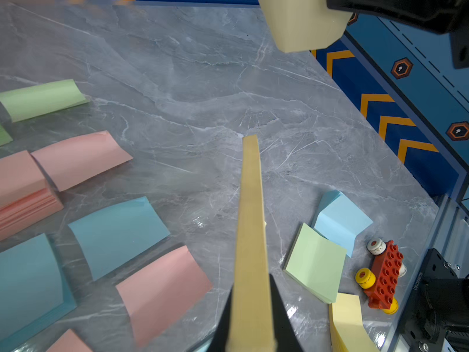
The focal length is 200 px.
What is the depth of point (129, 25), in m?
0.363
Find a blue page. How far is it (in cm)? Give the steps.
Position in the image: (123, 229)
Edge pixels: (108, 207), (132, 258)
Apparent size = sqrt((132 - 108)^2 + (258 - 207)^2) = 56 px
True size ≈ 6.2 cm
Depth = focal length * true size / apparent size = 200 * 6.2 / 56 = 22.1 cm
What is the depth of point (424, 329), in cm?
31.2
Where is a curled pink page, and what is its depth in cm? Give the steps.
Position in the image: (74, 159)
Edge pixels: (73, 137), (91, 177)
Apparent size = sqrt((91 - 73)^2 + (177 - 137)^2) = 44 px
True size ≈ 5.0 cm
Depth = focal length * true size / apparent size = 200 * 5.0 / 44 = 22.7 cm
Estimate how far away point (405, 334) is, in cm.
30.5
